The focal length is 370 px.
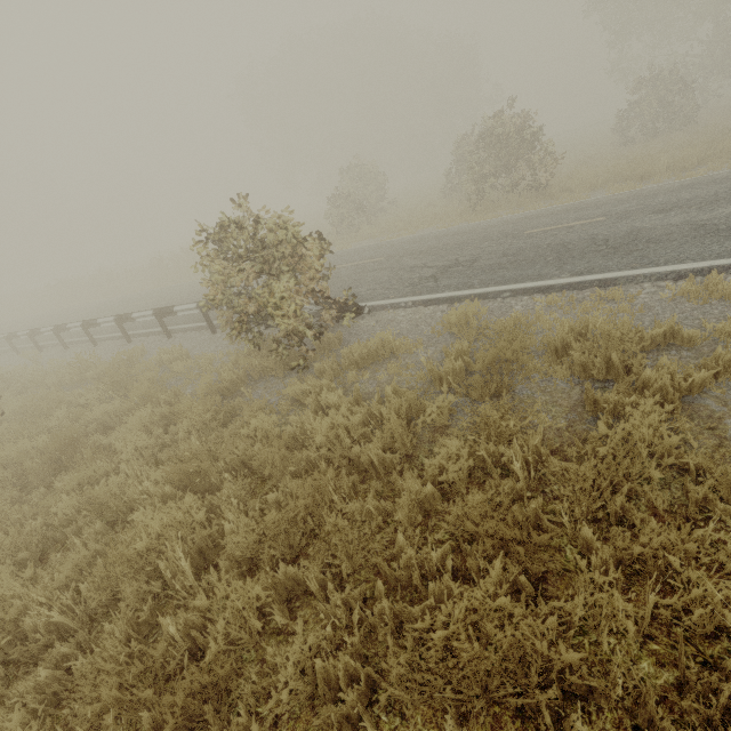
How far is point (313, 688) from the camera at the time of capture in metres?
2.46

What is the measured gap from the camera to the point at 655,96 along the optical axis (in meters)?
18.4

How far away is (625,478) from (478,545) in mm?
1431

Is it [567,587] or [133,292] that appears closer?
[567,587]

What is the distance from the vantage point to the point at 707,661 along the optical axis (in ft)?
6.85

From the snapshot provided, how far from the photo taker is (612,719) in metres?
2.00

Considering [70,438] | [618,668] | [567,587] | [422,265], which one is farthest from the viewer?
[422,265]

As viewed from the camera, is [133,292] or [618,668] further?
[133,292]

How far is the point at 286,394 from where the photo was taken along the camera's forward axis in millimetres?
5957

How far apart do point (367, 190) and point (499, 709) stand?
23.9 m

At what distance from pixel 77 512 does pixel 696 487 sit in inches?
254

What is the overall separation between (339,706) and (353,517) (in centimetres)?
138

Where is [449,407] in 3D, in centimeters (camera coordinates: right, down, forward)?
(99, 49, 432)

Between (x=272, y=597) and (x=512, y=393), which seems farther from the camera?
(x=512, y=393)

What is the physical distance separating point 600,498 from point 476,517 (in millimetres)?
1079

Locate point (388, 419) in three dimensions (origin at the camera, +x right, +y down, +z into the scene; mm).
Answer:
(284, 659, 4438)

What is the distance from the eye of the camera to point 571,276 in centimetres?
652

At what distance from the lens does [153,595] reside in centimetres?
339

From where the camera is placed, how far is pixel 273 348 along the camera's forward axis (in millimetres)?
5957

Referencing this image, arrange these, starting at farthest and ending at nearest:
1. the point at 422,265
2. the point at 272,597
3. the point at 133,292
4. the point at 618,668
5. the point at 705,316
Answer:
the point at 133,292
the point at 422,265
the point at 705,316
the point at 272,597
the point at 618,668

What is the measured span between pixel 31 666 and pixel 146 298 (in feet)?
59.2
